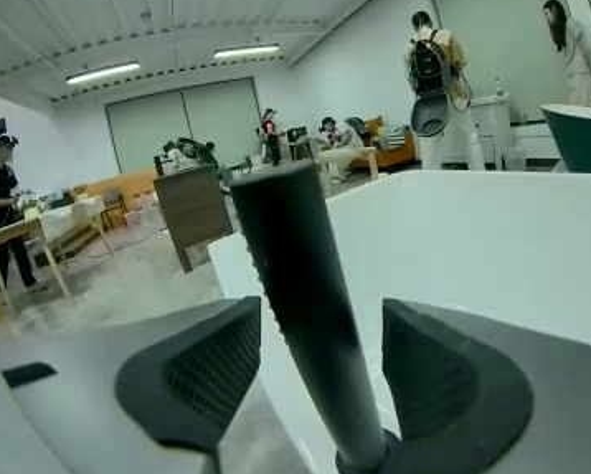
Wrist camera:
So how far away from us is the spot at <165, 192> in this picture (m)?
1.70 meters.
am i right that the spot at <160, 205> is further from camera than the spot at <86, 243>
No.
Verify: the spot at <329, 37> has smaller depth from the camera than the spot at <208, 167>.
No.
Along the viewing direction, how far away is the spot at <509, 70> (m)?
1.74 meters.
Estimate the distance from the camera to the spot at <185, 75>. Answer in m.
3.99 meters.
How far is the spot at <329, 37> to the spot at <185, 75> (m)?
2.92 meters.
